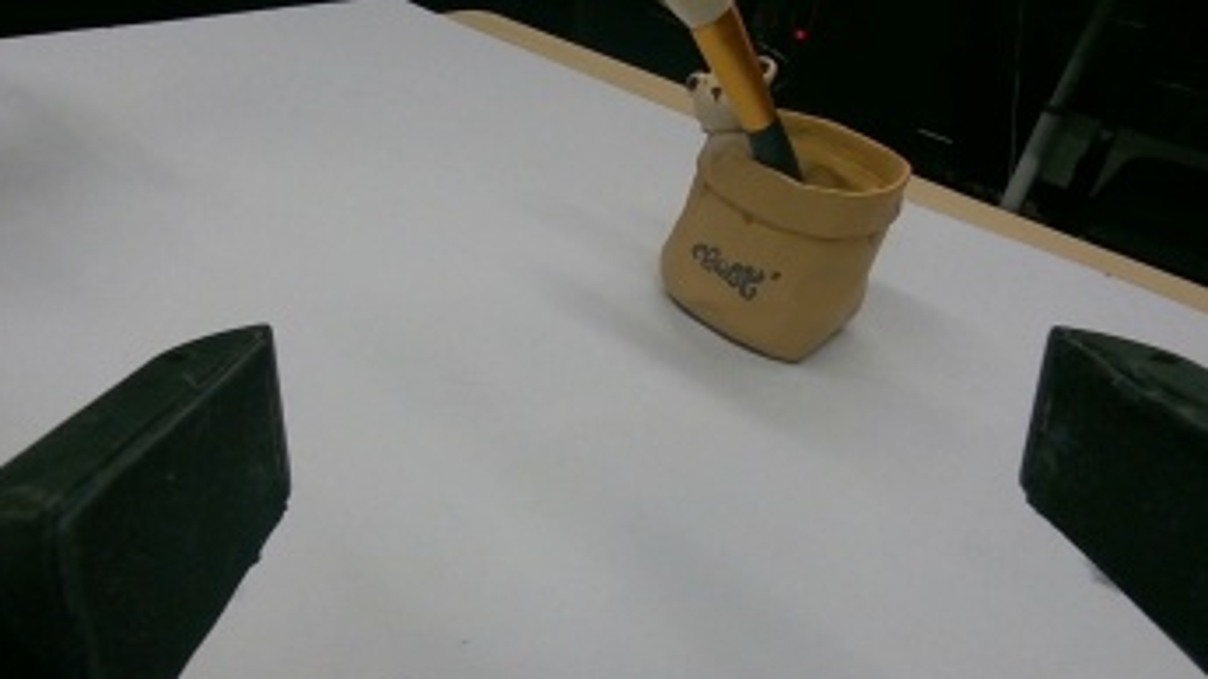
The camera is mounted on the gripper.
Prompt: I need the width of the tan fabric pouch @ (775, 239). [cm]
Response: Something like 7.3 cm.

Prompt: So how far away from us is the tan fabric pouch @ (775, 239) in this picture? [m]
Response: Maybe 0.277 m.

